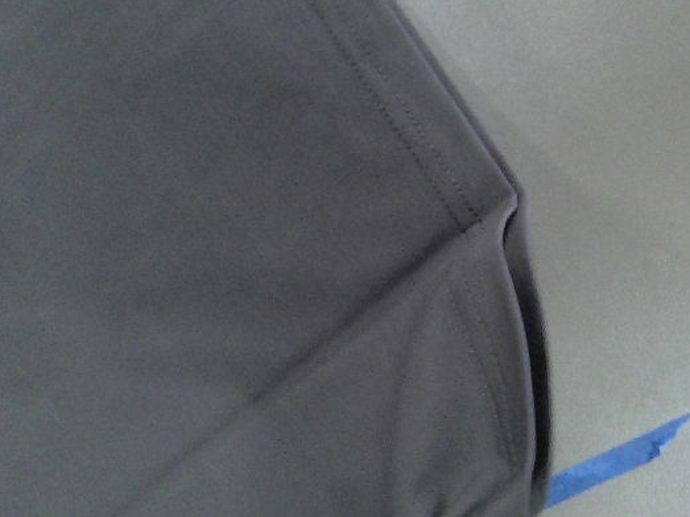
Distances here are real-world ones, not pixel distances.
<question>Can you measure the spot at [685, 413] to the spot at [34, 296]?</question>
<answer>23.8 centimeters</answer>
<question>Distance from camera to the spot at [34, 296] minus distance to the spot at [564, 210]: what is it?</question>
<answer>3.2 centimeters</answer>
<question>The spot at [685, 413] is less than 40 centimeters from camera, true?</question>
<answer>yep</answer>
<question>Find the depth of the spot at [282, 327].</question>
<answer>21.8 centimeters</answer>
<question>I need to know: is the spot at [397, 311] over 49 centimeters from the camera?</question>
<answer>nope</answer>
<question>Tell me the distance between the spot at [564, 210] and the spot at [397, 311].</question>
<answer>6.5 centimeters</answer>
<question>For this image, determine the depth of the spot at [517, 342].</question>
<answer>19.9 centimeters</answer>
<question>Camera distance of the spot at [168, 453]?</question>
<answer>22.7 centimeters</answer>
